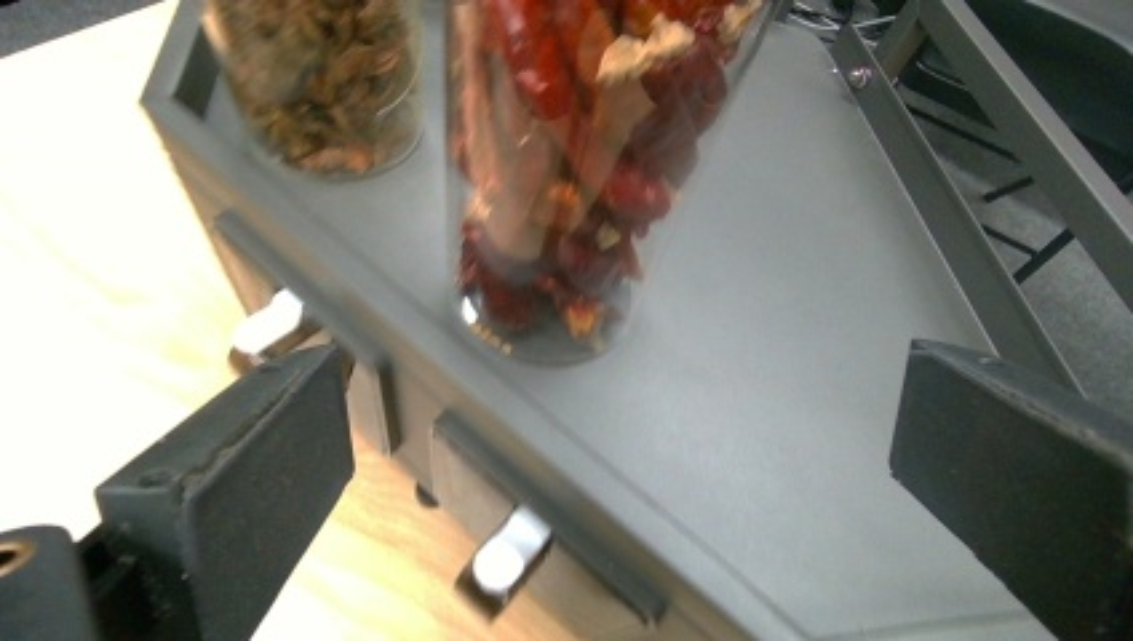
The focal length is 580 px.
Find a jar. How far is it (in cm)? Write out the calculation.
Position in the image: (319, 57)
Edges: (231, 88), (415, 88)
Apparent size = 415 - 231 = 184 px
Actual size ≈ 5.7 cm
Depth = focal length * actual size / apparent size = 580 * 5.7 / 184 = 18.0 cm
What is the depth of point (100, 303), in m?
0.302
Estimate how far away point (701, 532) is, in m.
0.162
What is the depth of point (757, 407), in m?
0.186
